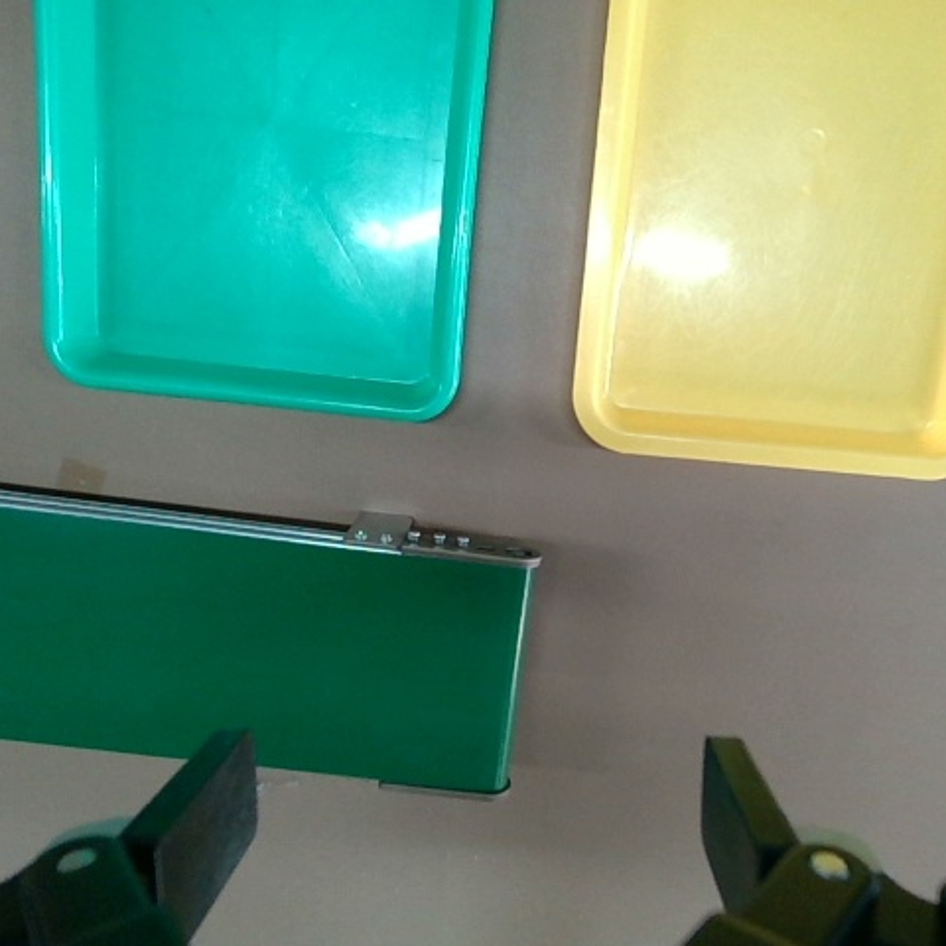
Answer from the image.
From the wrist camera view, how far is the yellow tray seen at column 822, row 172 from the fingertips? Give it in cm.
Answer:
43.0cm
How far do the fingertips need to slide left or right to match up with the green tray seen at column 263, row 166? Give it in cm.
Answer:
15.3cm to the left
you need to point at the green tray seen at column 263, row 166 - up or down in your camera picture?
Answer:
Up
What is the remaining forward travel for the fingers to reach the green tray seen at column 263, row 166? Give it in cm.
Answer:
32.5cm
